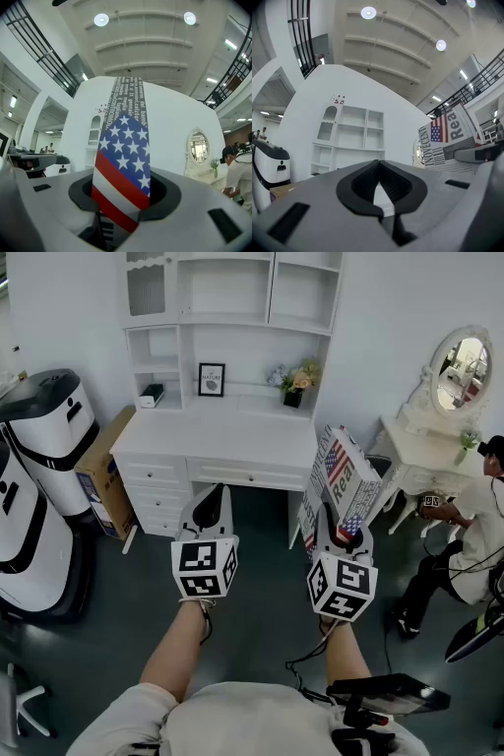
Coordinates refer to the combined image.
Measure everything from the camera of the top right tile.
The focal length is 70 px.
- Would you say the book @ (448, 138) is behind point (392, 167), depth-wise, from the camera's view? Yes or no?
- Yes
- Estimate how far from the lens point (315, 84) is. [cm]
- 134.2 centimetres
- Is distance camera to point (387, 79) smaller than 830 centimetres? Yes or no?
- Yes
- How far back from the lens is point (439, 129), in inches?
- 7.4 inches
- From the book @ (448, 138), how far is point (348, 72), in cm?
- 254.6 centimetres
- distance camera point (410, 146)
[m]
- 1.444 metres
